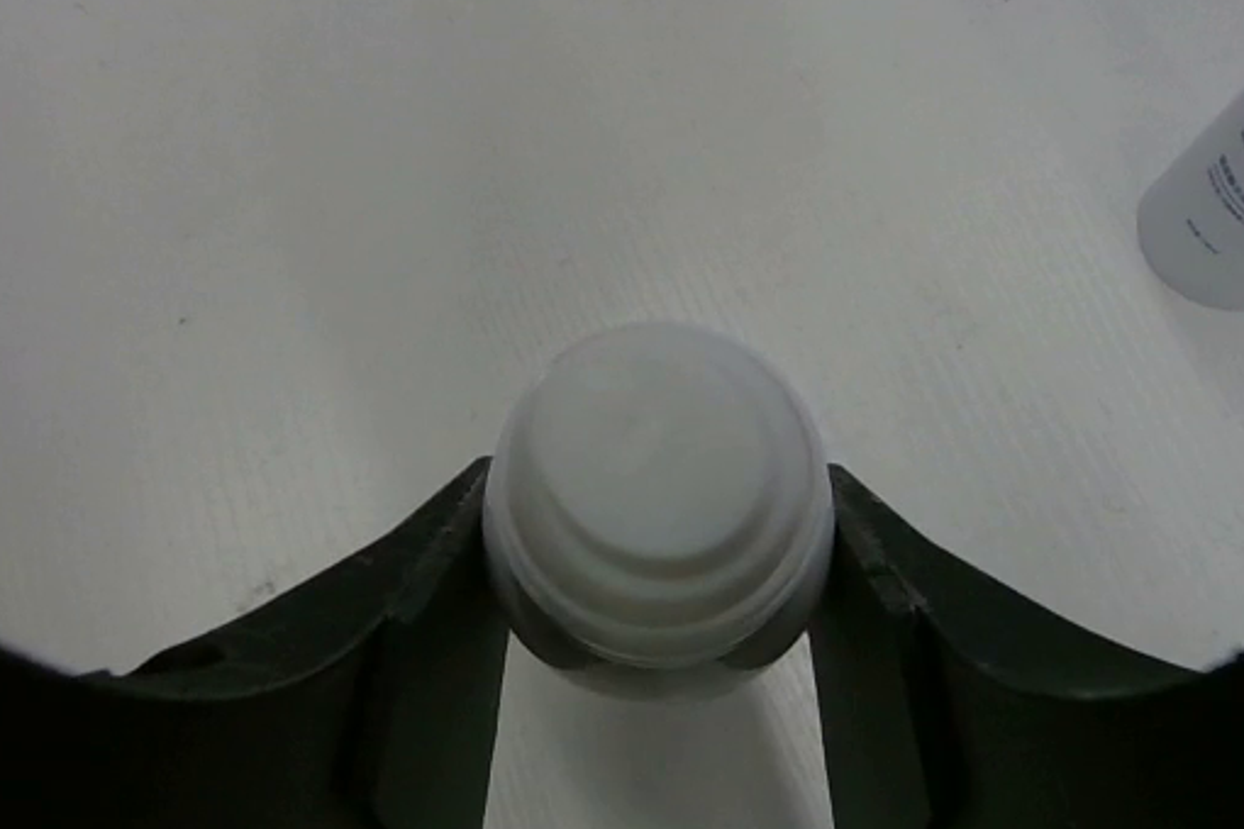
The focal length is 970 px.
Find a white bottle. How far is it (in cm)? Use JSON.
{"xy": [662, 462], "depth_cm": 10.1}
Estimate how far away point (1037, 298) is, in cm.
24.9
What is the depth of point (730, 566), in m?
0.099
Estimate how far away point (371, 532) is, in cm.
23.0
